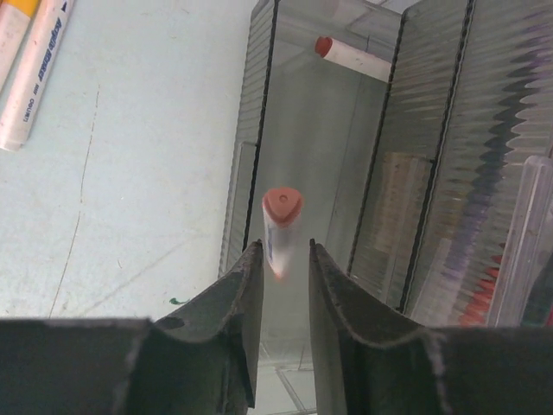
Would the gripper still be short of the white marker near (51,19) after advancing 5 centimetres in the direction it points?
yes
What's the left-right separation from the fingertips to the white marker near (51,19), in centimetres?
left by 12
